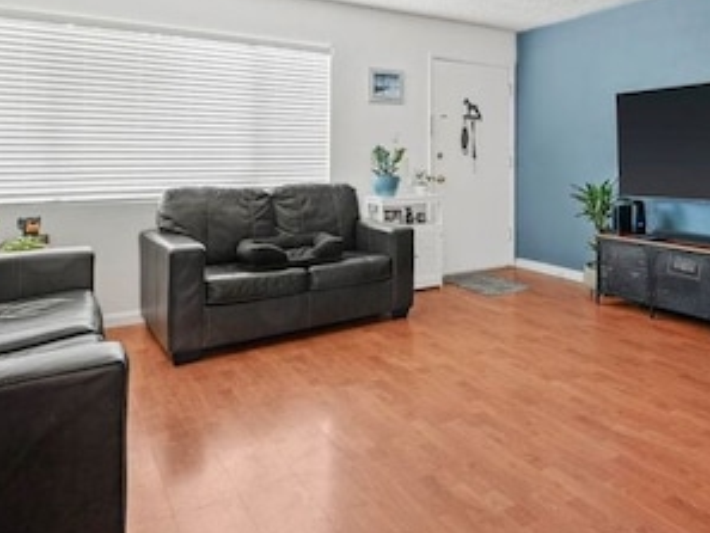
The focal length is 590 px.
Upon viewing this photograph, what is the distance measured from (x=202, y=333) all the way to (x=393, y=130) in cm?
252

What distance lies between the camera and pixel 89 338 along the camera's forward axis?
2.64 m

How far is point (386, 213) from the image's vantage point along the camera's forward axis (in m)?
5.00

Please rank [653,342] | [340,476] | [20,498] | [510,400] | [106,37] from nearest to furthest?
[20,498]
[340,476]
[510,400]
[653,342]
[106,37]

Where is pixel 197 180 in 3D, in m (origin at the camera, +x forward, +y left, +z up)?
(4.69, 1.09, 0.68)

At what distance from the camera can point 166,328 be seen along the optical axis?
3.67 metres

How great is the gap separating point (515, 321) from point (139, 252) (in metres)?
2.56

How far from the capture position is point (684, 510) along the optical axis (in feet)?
6.12

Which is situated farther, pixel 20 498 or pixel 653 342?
pixel 653 342

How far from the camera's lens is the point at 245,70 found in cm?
465

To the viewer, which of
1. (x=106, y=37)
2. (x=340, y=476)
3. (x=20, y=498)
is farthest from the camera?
(x=106, y=37)

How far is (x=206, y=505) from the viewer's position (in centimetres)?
224

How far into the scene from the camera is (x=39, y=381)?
158 centimetres

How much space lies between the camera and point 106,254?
14.7ft

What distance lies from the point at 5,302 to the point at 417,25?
369 cm

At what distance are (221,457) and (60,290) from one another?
4.53 feet

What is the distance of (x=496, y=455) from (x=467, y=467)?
14cm

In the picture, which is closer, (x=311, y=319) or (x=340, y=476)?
(x=340, y=476)

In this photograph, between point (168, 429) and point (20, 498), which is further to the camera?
point (168, 429)

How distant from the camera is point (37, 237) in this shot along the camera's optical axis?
13.4ft

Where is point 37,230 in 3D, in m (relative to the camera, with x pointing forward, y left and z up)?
(4.18, 1.86, 0.28)

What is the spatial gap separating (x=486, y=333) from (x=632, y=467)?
1748 mm

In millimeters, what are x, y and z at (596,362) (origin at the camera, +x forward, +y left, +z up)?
(3210, -1361, -527)
